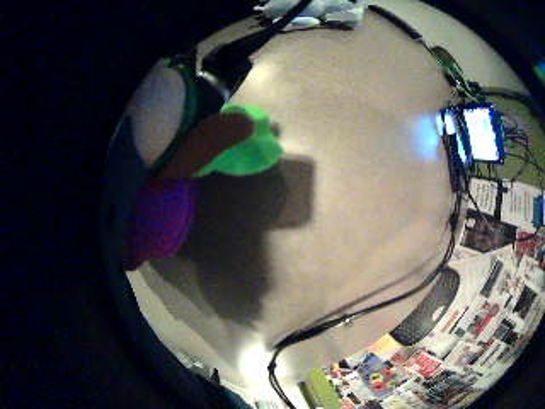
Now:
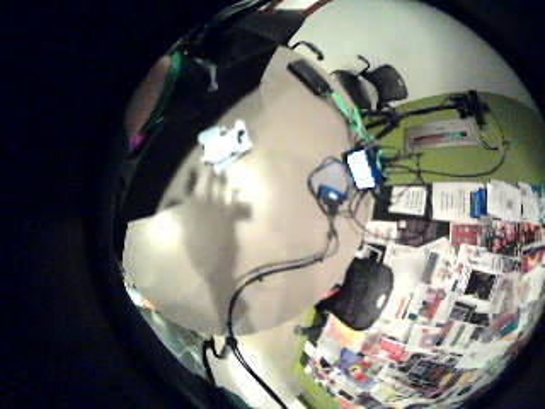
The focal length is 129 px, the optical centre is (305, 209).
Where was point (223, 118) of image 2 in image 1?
out of view
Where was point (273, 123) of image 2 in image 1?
out of view
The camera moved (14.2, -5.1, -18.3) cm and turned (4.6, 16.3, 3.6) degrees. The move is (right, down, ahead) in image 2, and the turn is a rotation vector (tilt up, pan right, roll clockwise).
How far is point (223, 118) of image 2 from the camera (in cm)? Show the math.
Same point in image 1: out of view, so can't triangulate
Depth by eye ~ 20.5 cm
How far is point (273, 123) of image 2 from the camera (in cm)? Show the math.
Same point in image 1: out of view, so can't triangulate
Depth by eye ~ 26.6 cm
